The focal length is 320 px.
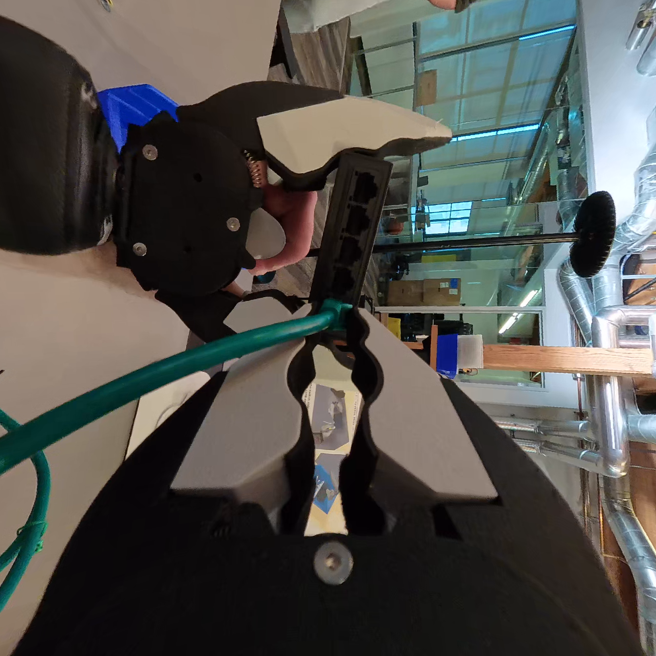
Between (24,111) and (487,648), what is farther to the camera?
(24,111)

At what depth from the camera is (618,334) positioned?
2.544 meters

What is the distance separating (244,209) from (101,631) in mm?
139

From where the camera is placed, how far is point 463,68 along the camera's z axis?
195.48 inches

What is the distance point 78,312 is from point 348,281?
437 millimetres

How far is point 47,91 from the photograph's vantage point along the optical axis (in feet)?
0.211

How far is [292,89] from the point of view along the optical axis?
14.2 cm

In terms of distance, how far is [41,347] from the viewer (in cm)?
38.9

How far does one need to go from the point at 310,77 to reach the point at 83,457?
3657 mm

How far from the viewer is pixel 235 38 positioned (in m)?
0.854

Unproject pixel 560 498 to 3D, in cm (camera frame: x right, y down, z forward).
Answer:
(4.6, 3.4, 6.1)

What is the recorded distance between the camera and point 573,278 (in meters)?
3.283

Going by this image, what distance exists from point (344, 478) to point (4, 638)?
42.5cm

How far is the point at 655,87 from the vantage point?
2.799 m

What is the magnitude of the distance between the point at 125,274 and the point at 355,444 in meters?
0.531

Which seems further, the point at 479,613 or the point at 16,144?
the point at 16,144

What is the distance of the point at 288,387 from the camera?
88 millimetres

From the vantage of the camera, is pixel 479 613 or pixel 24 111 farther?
pixel 24 111

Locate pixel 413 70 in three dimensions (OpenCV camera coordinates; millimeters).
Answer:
(1174, -3522, 4585)

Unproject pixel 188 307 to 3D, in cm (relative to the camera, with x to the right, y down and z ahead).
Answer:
(-6.7, -0.9, 15.5)

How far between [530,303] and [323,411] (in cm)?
469.2
